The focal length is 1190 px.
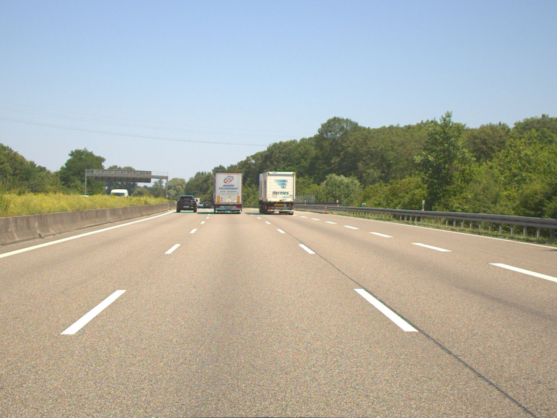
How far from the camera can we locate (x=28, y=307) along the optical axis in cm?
1593

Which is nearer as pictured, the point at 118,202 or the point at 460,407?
the point at 460,407

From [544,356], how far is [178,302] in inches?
260

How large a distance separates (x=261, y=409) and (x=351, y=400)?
76 cm

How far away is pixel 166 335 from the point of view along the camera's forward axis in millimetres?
12876

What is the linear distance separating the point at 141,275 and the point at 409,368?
11.9m

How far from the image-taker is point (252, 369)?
1046 centimetres

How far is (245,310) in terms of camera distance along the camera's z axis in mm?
15547

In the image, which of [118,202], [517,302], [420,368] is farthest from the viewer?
[118,202]

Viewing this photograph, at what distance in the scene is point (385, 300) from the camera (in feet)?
56.4

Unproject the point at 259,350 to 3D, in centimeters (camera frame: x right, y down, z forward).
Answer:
(-19, 138, 1172)

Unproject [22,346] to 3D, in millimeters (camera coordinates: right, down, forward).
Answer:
(-2544, 1350, 11808)

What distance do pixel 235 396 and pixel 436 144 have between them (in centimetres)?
6946

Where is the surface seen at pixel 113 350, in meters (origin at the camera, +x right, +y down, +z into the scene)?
(-1.61, 1.37, 11.63)

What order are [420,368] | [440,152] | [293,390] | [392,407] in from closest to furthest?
[392,407] < [293,390] < [420,368] < [440,152]

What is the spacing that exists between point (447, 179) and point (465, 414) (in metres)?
68.5

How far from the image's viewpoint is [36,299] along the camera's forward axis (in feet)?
56.0

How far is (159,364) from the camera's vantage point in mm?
10560

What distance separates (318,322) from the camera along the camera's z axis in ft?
47.0

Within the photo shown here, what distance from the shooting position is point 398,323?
14302mm

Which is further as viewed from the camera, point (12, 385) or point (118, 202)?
point (118, 202)

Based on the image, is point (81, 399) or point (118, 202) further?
point (118, 202)

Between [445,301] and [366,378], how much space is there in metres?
7.56
